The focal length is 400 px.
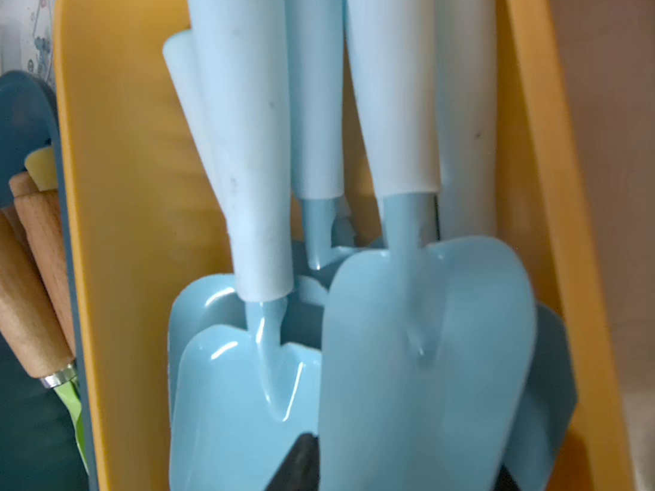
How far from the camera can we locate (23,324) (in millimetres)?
228

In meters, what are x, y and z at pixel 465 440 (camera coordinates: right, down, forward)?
(0.027, 0.035, 0.076)

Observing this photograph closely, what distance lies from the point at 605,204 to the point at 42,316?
0.852 ft

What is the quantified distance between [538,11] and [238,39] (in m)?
0.082

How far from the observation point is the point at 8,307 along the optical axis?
0.737 ft

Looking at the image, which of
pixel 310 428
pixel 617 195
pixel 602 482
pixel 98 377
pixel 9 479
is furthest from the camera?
pixel 9 479

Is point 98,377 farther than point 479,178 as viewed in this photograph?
Yes

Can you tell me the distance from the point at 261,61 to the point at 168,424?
0.132m

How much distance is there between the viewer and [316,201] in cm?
13.6

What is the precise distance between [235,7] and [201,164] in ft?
0.302

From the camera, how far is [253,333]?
13.8 centimetres

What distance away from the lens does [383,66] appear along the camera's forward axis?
101 millimetres

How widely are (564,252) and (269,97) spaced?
91mm

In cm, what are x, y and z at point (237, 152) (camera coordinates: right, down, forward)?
(-2.5, -2.6, 12.4)

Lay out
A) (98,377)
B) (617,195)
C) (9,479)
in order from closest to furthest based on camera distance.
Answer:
(617,195) → (98,377) → (9,479)

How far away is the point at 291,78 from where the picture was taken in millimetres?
126

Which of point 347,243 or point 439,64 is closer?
point 439,64

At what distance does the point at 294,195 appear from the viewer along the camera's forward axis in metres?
0.138

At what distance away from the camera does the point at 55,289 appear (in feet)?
0.746

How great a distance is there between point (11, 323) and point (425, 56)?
0.763 feet

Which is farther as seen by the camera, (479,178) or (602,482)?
(479,178)

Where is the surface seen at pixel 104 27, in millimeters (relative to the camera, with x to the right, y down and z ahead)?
(-85, -80, 173)

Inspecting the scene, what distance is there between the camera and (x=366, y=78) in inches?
4.10
